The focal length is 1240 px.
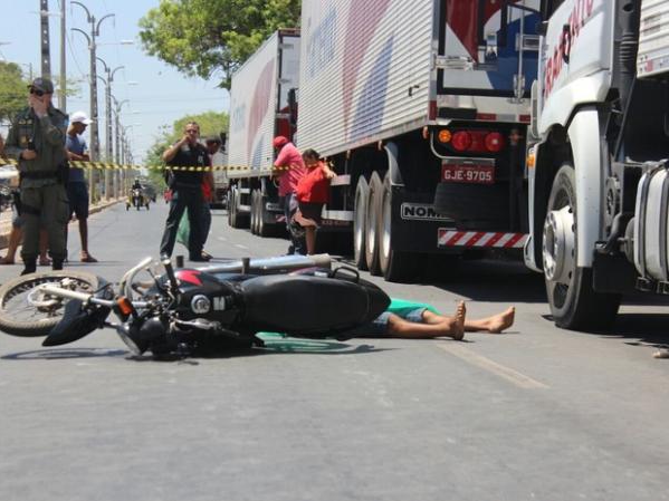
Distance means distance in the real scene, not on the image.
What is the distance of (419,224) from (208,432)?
25.6 feet

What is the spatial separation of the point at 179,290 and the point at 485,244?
5.46 m

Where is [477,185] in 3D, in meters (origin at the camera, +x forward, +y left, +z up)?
(11.98, -1.38, 0.63)

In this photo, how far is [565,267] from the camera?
904 cm

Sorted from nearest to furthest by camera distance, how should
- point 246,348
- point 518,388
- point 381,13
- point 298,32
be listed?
1. point 518,388
2. point 246,348
3. point 381,13
4. point 298,32

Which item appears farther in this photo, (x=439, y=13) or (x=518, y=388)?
(x=439, y=13)

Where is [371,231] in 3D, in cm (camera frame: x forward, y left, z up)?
(1454, -43, 22)

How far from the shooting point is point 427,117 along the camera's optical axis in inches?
460

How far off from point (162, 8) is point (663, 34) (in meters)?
45.0

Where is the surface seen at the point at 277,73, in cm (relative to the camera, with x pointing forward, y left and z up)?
(2452, 113, 351)

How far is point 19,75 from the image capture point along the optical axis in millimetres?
74741

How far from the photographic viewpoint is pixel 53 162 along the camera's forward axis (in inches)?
444

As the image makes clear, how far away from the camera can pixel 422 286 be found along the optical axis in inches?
515

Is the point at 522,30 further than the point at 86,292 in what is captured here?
Yes

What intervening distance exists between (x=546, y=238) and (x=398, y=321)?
199cm

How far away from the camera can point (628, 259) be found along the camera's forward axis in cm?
816

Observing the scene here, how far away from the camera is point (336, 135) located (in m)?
17.5

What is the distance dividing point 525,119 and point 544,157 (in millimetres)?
1766

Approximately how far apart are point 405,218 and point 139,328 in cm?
622

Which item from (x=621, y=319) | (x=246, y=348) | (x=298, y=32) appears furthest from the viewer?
(x=298, y=32)

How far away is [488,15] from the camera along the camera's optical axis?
11813 mm

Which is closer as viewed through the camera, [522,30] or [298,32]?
[522,30]

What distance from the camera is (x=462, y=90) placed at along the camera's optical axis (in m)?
11.7
